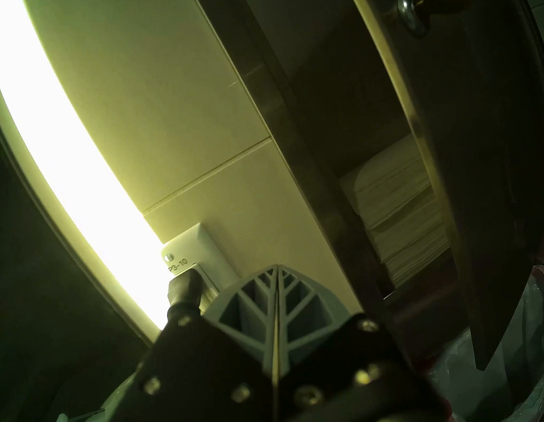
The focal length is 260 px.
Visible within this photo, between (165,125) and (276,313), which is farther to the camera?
(165,125)

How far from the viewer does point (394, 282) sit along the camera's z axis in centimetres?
28.7

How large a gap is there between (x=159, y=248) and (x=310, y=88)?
240 mm

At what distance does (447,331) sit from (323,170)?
0.399 meters

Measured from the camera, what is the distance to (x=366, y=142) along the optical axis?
32.1 cm

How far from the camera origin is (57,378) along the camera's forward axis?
75.1 cm

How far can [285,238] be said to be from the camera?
0.233 metres

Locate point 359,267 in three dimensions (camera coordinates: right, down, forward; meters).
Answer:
(0.087, 0.056, 0.253)

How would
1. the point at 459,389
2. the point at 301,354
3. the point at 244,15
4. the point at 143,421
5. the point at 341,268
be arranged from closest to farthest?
the point at 143,421 < the point at 301,354 < the point at 244,15 < the point at 341,268 < the point at 459,389

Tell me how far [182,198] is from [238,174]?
49 mm

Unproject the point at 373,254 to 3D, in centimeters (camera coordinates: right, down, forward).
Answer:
(10.5, 4.5, 26.4)

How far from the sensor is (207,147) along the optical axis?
20.2cm

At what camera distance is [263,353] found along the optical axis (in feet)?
0.229

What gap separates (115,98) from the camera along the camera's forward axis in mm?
180

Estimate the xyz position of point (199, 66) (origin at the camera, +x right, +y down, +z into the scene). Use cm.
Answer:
(-5.6, -10.9, 18.7)

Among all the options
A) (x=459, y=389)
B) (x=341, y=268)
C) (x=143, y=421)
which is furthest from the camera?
(x=459, y=389)

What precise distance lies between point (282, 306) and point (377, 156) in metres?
0.256

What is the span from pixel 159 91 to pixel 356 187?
20.2 cm

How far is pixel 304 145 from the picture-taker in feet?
0.700

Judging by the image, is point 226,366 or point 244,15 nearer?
point 226,366

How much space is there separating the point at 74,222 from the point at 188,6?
0.179 m

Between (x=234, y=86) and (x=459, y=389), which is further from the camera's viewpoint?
(x=459, y=389)

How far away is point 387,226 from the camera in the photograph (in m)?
0.269
